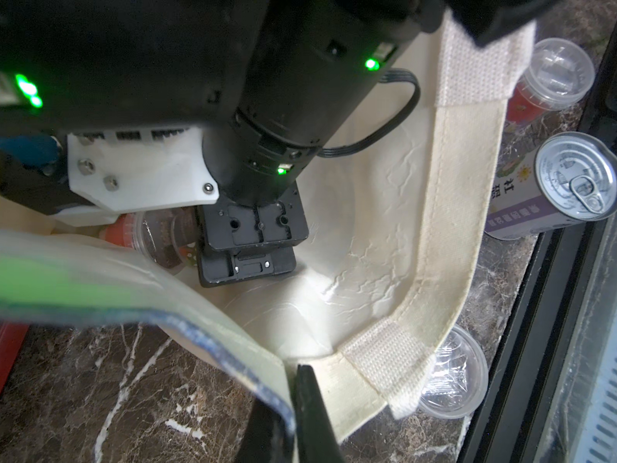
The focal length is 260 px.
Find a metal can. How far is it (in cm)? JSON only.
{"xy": [559, 187], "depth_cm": 21.8}
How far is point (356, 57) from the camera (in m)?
0.073
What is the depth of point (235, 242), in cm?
14.5
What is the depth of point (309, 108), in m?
0.089
